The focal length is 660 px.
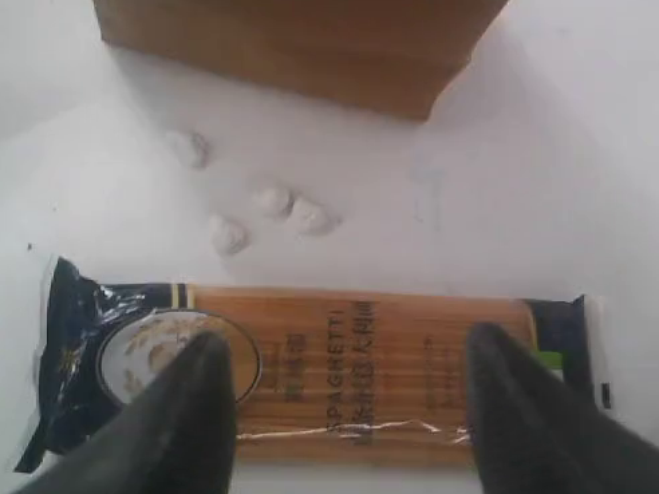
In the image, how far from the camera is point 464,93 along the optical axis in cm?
43.0

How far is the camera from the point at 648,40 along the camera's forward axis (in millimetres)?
467

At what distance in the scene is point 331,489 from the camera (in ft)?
1.131

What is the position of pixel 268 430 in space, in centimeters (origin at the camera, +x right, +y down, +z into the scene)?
(-2.9, 8.8, 32.7)

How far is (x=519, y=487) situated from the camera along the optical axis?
0.094 metres

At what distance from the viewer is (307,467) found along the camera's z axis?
1.135 feet

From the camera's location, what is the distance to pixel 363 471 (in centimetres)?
34.9

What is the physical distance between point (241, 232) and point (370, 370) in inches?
4.22

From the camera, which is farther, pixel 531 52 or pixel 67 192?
pixel 531 52

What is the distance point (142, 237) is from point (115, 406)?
0.310 feet

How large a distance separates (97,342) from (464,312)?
18.7 centimetres

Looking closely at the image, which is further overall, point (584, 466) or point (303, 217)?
point (303, 217)

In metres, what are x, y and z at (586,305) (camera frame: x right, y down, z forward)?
(0.152, 0.035, 0.396)

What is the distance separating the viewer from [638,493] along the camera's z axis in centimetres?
6.8

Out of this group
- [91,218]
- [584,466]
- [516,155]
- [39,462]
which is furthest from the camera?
[516,155]

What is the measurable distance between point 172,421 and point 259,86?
0.344 metres

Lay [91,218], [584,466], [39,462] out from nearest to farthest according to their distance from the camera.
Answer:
[584,466] < [39,462] < [91,218]

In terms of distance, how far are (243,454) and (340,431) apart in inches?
1.91

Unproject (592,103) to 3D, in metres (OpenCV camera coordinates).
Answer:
(0.178, -0.097, 0.442)

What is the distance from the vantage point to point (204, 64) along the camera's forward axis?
1.275ft

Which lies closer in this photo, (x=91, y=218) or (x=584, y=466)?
(x=584, y=466)

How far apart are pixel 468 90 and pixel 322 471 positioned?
252mm

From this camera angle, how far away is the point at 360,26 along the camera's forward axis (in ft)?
1.035
